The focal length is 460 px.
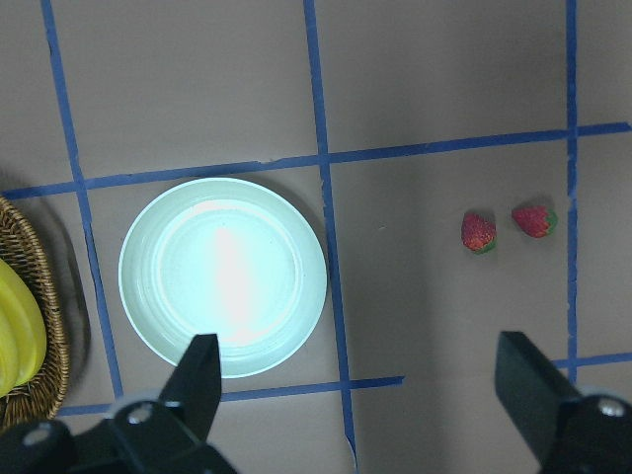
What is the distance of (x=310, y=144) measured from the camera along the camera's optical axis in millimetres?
442

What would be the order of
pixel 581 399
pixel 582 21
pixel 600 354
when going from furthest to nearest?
pixel 600 354, pixel 582 21, pixel 581 399

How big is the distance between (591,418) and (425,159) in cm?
36.7

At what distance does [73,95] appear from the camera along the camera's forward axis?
43.3 cm

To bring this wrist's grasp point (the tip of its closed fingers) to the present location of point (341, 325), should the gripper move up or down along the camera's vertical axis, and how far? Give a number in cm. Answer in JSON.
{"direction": "down", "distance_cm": 5.4}

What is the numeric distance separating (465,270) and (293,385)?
0.215m

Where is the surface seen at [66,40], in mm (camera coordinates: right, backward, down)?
(-237, -424, -179)

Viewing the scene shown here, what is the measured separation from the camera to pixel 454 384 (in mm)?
488

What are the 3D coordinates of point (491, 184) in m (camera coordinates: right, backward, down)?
(0.163, -0.450, -0.050)

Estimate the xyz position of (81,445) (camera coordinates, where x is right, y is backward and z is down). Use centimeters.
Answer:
(-5.2, -9.9, 4.5)

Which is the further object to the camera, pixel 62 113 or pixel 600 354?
pixel 600 354

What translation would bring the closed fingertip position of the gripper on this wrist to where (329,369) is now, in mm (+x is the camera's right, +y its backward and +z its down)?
(-6, -325, 102)

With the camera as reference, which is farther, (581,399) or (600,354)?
(600,354)

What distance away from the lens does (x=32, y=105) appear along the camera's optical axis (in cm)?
43.4

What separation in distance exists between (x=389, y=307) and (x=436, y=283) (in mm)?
54

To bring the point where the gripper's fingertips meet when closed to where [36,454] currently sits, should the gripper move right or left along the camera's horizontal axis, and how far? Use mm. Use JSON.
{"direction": "left", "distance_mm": 67}

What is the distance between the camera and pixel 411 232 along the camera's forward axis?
0.458 meters

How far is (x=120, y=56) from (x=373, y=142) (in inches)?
9.77

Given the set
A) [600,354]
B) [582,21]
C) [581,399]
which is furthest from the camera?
[600,354]

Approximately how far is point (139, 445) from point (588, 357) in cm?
51.0

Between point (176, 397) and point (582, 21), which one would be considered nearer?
point (176, 397)

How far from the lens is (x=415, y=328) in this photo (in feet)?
1.562

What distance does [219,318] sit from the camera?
1.529 feet

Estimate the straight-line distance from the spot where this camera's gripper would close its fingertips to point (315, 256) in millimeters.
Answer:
285

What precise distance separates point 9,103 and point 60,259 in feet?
0.508

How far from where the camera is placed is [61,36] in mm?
423

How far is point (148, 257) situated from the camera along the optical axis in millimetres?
448
